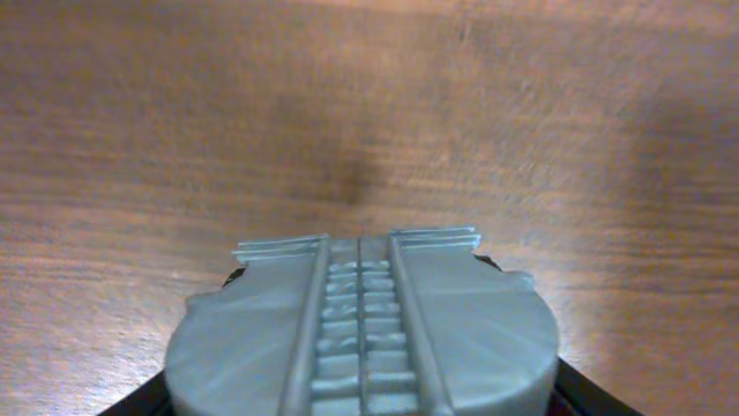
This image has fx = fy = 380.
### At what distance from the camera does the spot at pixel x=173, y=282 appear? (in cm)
Approx. 14.2 centimetres

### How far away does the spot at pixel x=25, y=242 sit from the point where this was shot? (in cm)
Approx. 13.9 centimetres

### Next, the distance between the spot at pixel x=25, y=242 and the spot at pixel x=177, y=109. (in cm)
Approx. 7.6 centimetres

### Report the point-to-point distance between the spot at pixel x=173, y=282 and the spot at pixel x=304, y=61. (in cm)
Approx. 9.6 centimetres

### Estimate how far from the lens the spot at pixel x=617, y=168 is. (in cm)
Approx. 14.5 centimetres

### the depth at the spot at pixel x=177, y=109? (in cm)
Approx. 13.6 centimetres

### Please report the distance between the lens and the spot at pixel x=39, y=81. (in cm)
Approx. 13.3 centimetres

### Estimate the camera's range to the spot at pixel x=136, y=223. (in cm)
Approx. 14.0 centimetres

